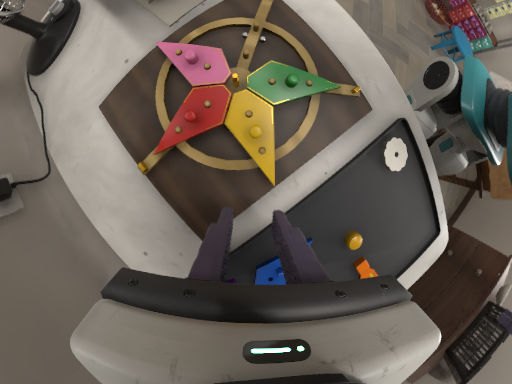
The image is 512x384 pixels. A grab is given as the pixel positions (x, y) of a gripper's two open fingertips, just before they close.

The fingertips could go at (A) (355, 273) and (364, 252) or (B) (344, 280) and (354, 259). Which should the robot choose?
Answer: A

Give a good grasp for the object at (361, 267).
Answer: [[349, 271], [369, 255]]

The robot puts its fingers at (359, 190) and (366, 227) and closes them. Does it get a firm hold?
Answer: No

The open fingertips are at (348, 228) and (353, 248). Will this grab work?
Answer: Yes

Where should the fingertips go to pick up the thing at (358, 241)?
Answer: [[341, 249], [361, 227]]

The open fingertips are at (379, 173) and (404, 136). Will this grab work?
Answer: Yes

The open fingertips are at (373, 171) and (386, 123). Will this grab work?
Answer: No

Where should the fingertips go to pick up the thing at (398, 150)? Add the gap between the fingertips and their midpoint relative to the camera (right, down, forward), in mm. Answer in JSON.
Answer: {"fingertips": [[390, 176], [393, 131]], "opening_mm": 77, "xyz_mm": [231, -64, 276]}

